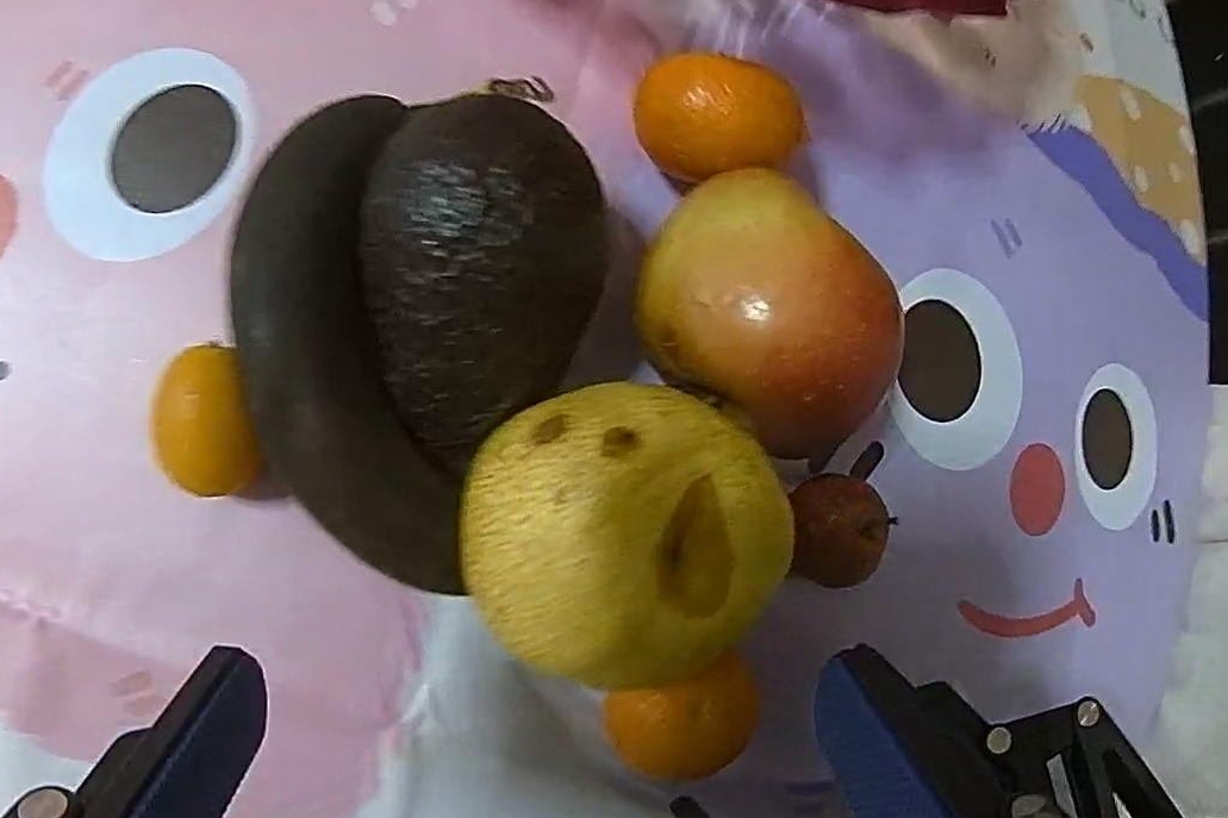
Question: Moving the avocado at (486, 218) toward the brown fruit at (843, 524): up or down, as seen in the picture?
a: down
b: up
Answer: a

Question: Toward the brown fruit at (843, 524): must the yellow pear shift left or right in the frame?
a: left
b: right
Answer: b

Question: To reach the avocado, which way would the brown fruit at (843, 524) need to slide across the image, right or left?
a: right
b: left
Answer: b

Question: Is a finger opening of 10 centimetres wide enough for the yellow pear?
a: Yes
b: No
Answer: a

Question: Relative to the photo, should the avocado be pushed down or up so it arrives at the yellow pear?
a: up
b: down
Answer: b

